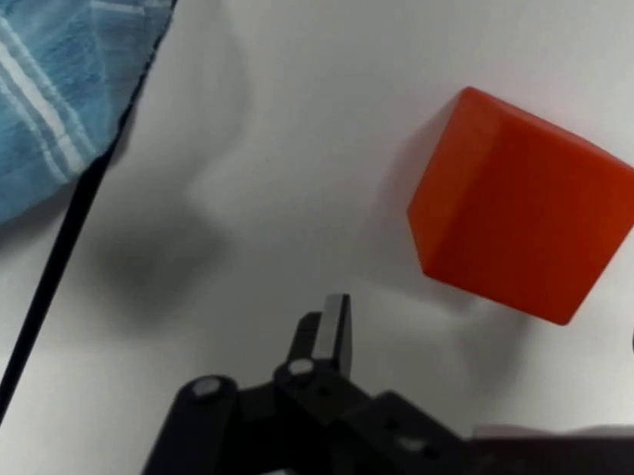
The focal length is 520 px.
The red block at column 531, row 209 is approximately 5.1 cm in width.
